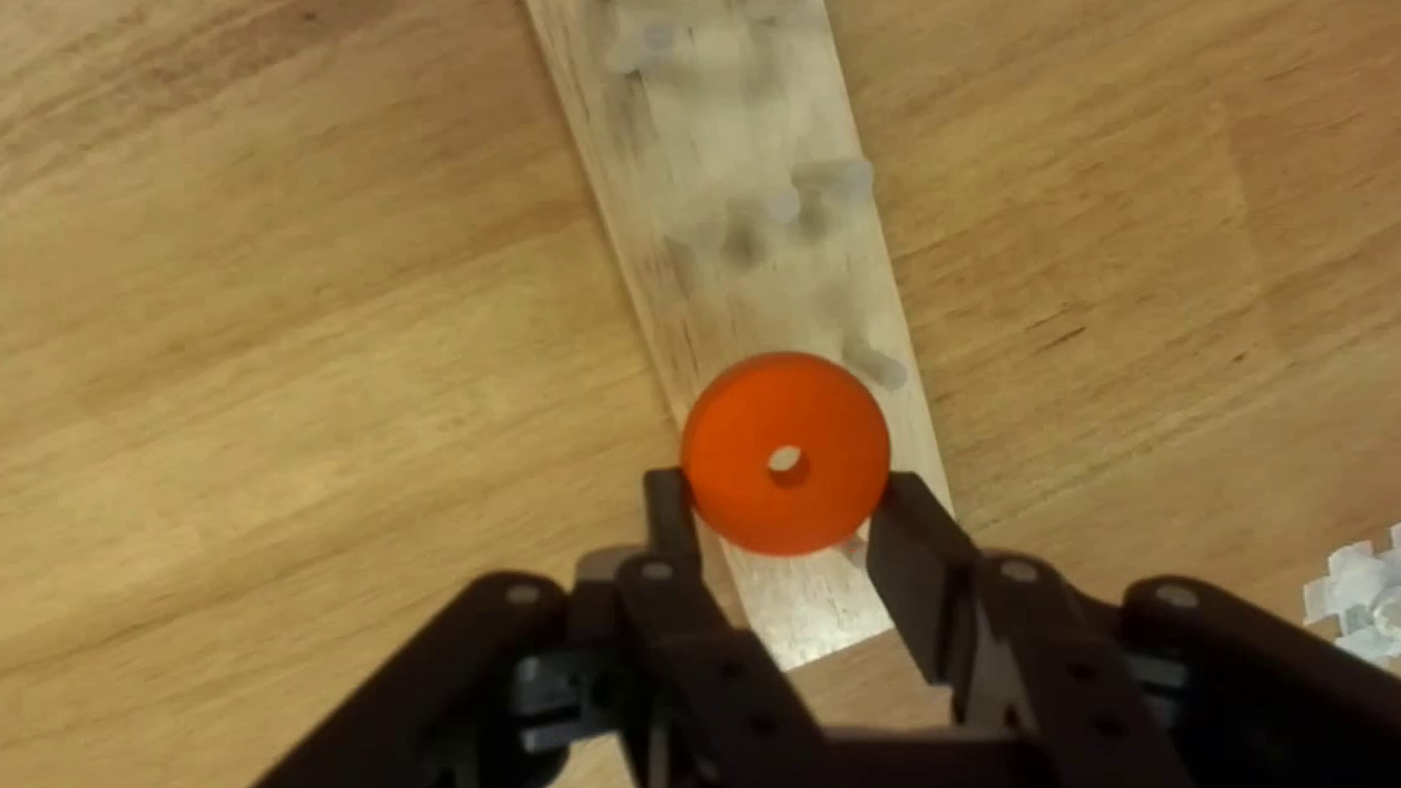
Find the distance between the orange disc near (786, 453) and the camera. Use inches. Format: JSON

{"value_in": 6.7}

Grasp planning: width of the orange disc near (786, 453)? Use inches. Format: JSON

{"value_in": 1.5}

